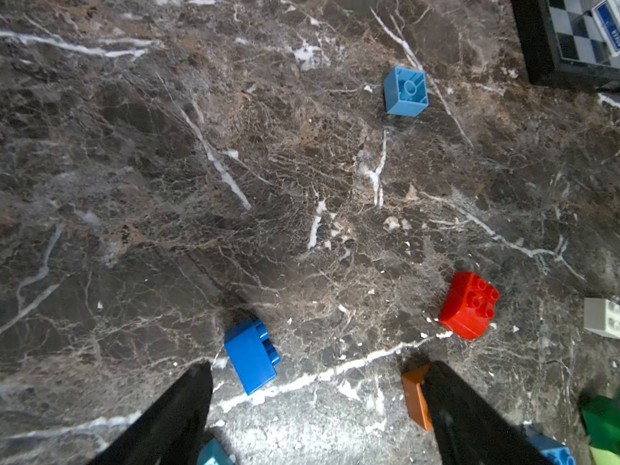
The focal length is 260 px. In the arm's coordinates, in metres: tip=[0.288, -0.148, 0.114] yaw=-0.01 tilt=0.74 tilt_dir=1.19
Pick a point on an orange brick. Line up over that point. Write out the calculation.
Orange brick: at (412, 380)
Where the gripper would land: (270, 330)
Offset right in the image ≈ 0.110 m
Offset up in the image ≈ -0.039 m
Image right, in the arm's axes = (cos(yaw), sin(yaw)) = (cos(-0.01), sin(-0.01)) = (1.000, -0.010)
Image up, in the arm's axes = (-sin(yaw), cos(yaw)) = (0.010, 1.000)
Move = offset right · image right + offset up · image up = 0.110 · (1.000, -0.010) + (-0.039) · (0.010, 1.000) = (0.110, -0.040) m
Target = tip + move = (0.288, -0.148) + (0.110, -0.040) = (0.398, -0.188) m
Length of the move = √(0.110² + (-0.040)²) = 0.117 m
Lined up to begin with (within 0.02 m)? 0.117 ≥ 0.02, so no
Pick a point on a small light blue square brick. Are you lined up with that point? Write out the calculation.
Small light blue square brick: at (404, 84)
Where the gripper would land: (270, 330)
Offset right in the image ≈ 0.108 m
Offset up in the image ≈ 0.193 m
Image right, in the arm's axes = (cos(yaw), sin(yaw)) = (cos(-0.01), sin(-0.01)) = (1.000, -0.010)
Image up, in the arm's axes = (-sin(yaw), cos(yaw)) = (0.010, 1.000)
Move = offset right · image right + offset up · image up = 0.108 · (1.000, -0.010) + 0.193 · (0.010, 1.000) = (0.110, 0.192) m
Target = tip + move = (0.288, -0.148) + (0.110, 0.192) = (0.398, 0.044) m
Length of the move = √(0.110² + 0.192²) = 0.221 m
Lined up (within 0.02 m)? 0.221 ≥ 0.02, so no
